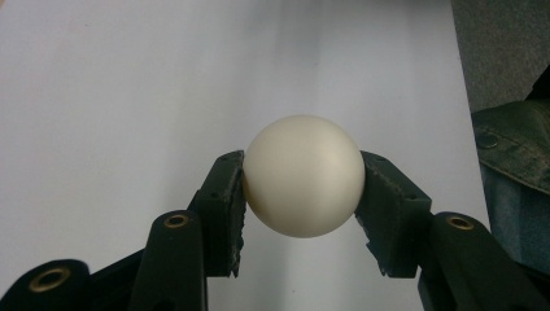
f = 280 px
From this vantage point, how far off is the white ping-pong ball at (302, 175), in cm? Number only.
7.9
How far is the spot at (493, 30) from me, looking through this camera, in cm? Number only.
96.7
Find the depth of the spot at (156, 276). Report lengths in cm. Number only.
5.0
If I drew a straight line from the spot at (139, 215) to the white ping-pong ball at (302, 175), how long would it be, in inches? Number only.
7.4
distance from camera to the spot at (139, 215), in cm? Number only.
22.1
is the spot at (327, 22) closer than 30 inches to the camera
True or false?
True
